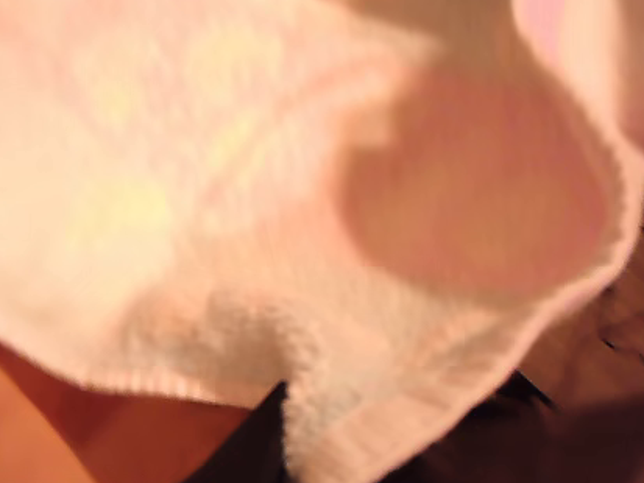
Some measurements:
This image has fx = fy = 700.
Query: Find the depth of the spot at pixel (33, 173).
Result: Roughly 0.255 meters from the viewpoint.
Query: Compute the depth of the spot at pixel (437, 142) in camera coordinates.
Result: The depth is 0.268 meters.
Query: Find the distance between the spot at pixel (226, 228) and the spot at pixel (88, 408).
Result: roughly 0.082 meters
